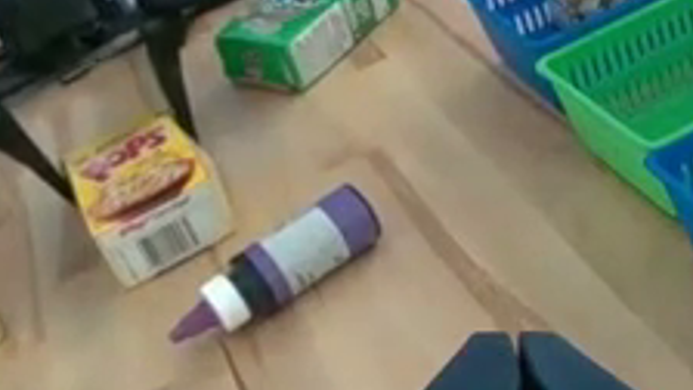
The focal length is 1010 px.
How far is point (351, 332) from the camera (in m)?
0.497
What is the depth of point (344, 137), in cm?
63.5
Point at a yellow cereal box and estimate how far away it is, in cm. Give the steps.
Position in the image: (143, 174)
Edges: (87, 226), (212, 164)
Span in the image = √((212 − 87)² + (226 − 164)²) = 140 px
Physical span ≈ 7.6 cm
Depth = focal length × physical span / span in the image = 1010 × 7.6 / 140 = 54.8 cm
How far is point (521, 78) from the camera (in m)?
0.632
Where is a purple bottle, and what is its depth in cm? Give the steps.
Position in the image: (329, 236)
Edges: (171, 339), (370, 207)
Span in the image = √((370 − 171)² + (339 − 207)²) = 239 px
Physical span ≈ 12.0 cm
Depth = focal length × physical span / span in the image = 1010 × 12.0 / 239 = 50.7 cm
